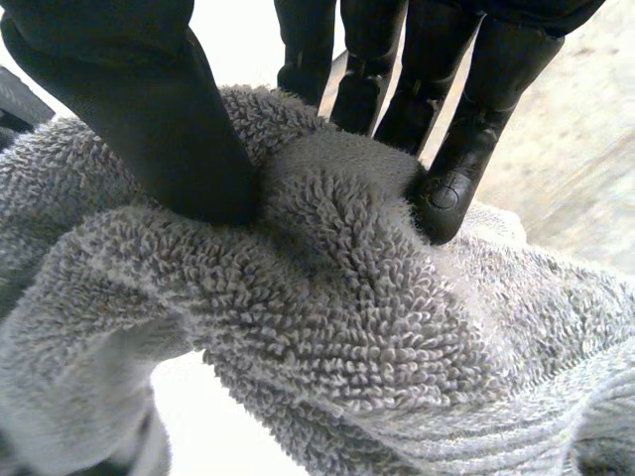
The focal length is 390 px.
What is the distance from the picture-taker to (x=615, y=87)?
0.63 meters

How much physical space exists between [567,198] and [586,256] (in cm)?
9.6

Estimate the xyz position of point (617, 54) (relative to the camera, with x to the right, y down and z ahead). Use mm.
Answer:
(505, -301, 645)

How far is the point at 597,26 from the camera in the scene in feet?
2.22

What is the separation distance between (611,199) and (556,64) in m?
0.27

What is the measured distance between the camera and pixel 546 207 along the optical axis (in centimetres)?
61.3

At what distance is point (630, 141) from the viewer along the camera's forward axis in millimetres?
593

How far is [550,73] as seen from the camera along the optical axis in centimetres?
68.3

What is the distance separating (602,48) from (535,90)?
0.12 meters

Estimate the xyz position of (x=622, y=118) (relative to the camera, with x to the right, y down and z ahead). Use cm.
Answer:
(48.5, -18.3, 60.8)

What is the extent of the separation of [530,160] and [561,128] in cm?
7.2

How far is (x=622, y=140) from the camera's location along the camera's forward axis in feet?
1.96

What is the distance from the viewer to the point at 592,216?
0.58m

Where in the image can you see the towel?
(327, 317)

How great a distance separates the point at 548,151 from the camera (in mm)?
640
